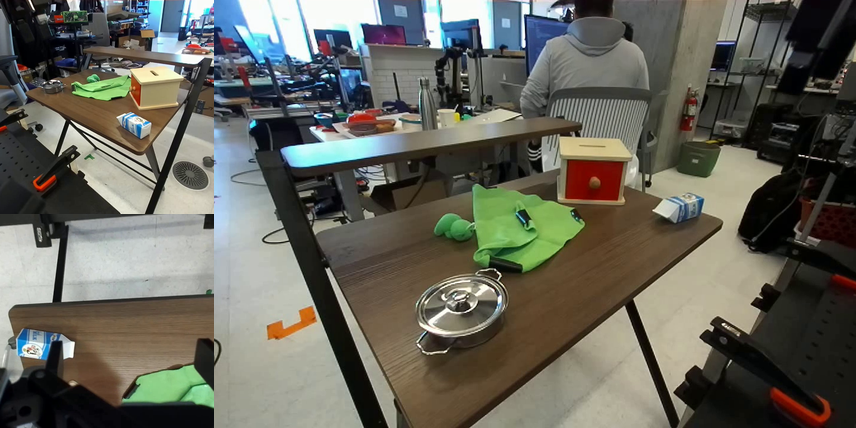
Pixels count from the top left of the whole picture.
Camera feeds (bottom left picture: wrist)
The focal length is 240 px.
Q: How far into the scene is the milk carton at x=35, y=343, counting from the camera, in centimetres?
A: 45.1 centimetres
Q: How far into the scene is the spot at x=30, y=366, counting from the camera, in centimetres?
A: 52.6 centimetres
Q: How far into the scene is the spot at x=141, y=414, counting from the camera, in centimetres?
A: 8.9 centimetres
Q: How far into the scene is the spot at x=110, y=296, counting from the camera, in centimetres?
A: 121.2 centimetres
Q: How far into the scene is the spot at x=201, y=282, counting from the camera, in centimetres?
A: 114.2 centimetres
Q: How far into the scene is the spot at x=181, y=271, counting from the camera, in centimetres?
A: 112.7 centimetres
